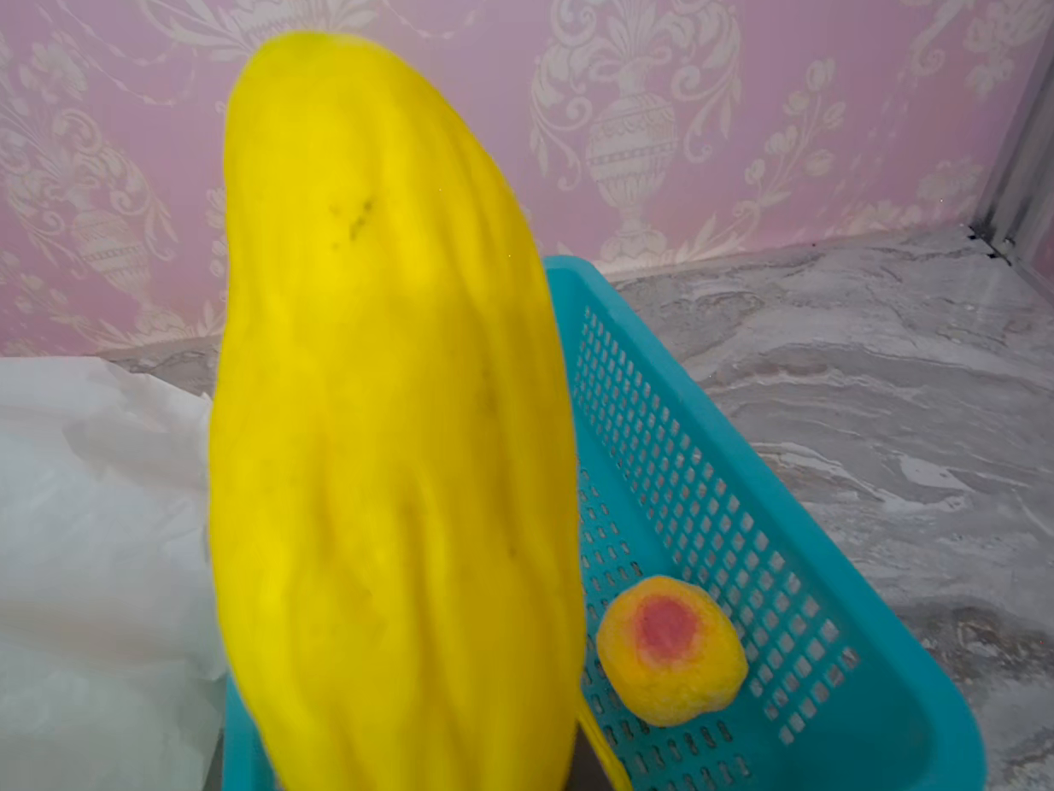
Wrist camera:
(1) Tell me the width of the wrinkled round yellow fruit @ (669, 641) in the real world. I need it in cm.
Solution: Approximately 6.4 cm
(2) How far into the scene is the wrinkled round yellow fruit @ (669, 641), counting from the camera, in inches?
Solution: Approximately 11.0 in
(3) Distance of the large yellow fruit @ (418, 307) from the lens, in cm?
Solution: Approximately 6.9 cm
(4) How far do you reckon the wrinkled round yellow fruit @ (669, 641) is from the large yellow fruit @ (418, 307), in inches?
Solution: Approximately 10.6 in
